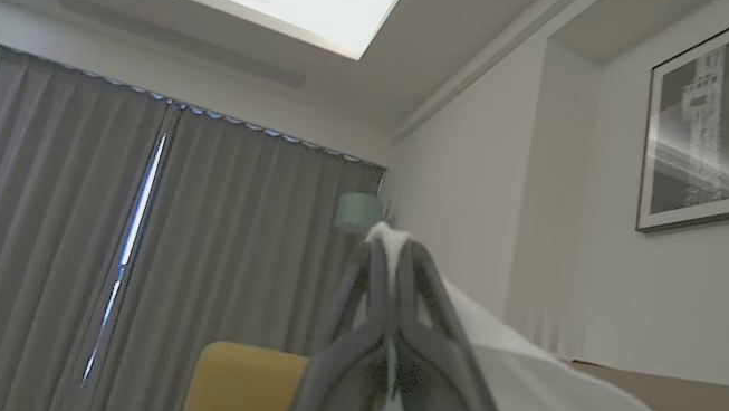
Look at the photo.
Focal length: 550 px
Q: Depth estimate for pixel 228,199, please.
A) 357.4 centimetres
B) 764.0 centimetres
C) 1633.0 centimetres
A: A) 357.4 centimetres
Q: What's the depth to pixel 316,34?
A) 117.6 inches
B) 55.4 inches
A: A) 117.6 inches
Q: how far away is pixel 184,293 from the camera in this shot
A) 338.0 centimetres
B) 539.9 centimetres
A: A) 338.0 centimetres
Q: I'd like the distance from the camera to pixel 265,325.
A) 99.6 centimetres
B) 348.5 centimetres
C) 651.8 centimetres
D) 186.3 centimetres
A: B) 348.5 centimetres
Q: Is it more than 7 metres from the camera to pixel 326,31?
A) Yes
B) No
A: B) No
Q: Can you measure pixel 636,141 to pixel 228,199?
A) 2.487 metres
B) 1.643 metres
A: A) 2.487 metres
